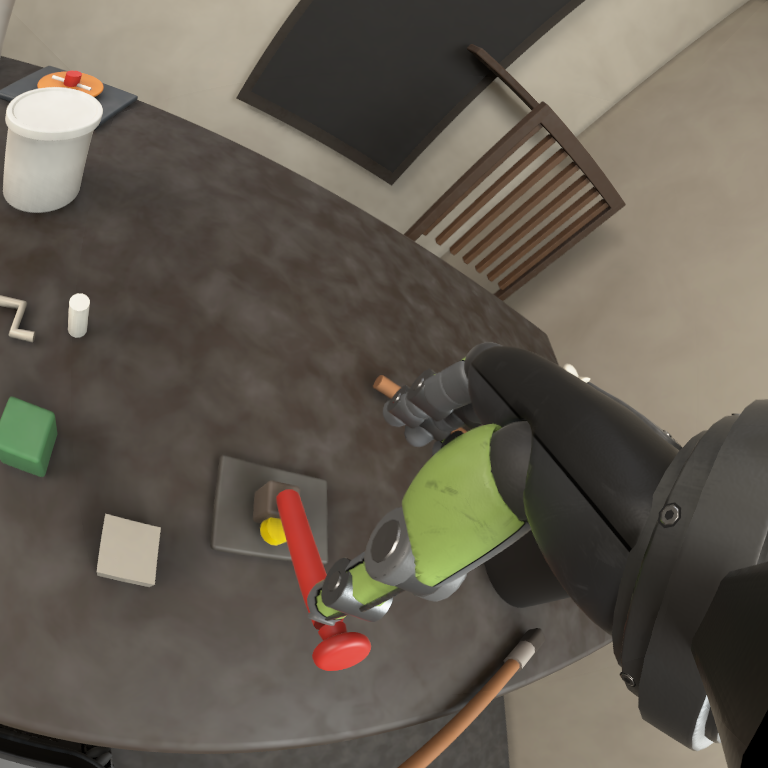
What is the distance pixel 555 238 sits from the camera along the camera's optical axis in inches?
54.45

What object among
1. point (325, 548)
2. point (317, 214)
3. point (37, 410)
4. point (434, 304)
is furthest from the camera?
point (434, 304)

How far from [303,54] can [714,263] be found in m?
1.916

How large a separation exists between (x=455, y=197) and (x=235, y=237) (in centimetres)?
100.7

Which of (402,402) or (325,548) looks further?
(325,548)

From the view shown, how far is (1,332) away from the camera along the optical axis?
0.628 feet

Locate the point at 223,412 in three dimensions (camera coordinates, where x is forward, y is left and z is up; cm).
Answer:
(29.3, 12.5, -2.2)

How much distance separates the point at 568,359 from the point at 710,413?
0.647 metres

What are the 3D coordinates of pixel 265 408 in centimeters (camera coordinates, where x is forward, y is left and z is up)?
(32.0, 9.8, -2.0)

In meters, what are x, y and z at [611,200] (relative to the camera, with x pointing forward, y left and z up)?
(1.188, -0.833, 0.672)

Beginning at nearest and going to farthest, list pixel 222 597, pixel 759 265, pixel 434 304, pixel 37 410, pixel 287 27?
pixel 37 410 → pixel 222 597 → pixel 434 304 → pixel 759 265 → pixel 287 27

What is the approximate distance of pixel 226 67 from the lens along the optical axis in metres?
1.399

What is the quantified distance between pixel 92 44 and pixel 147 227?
211.7cm

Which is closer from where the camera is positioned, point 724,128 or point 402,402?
point 402,402

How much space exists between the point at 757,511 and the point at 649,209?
6.134 feet

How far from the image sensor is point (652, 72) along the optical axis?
1.370 metres

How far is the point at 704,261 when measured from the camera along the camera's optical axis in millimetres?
1095

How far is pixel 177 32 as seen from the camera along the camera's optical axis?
1183 mm

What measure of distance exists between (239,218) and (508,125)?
78.37 inches

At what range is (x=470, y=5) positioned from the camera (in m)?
1.170

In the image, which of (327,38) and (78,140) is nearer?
(78,140)

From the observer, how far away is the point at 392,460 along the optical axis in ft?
1.253

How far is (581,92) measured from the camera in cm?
155.7
